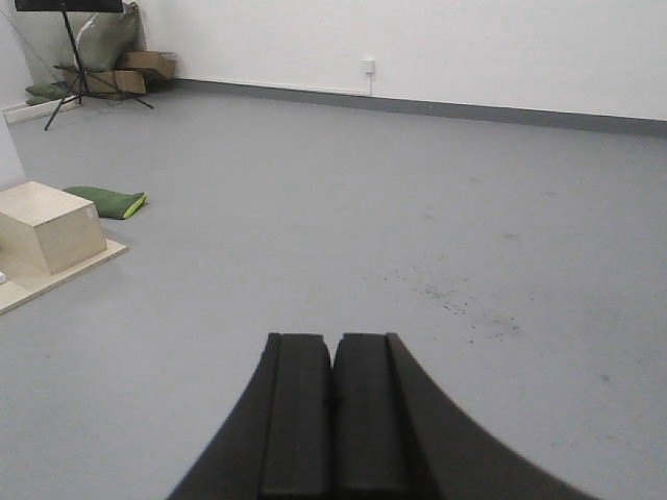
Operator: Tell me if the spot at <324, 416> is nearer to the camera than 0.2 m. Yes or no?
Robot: Yes
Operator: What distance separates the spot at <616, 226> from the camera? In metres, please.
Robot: Looks like 1.944 m.
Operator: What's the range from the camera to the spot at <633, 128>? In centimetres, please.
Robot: I'd say 278.7 cm.
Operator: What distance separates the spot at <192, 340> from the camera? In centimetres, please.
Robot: 153.5 cm or so.
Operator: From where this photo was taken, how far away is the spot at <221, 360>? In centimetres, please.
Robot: It's about 144.4 cm away.
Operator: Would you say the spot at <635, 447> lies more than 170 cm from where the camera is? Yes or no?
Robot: No
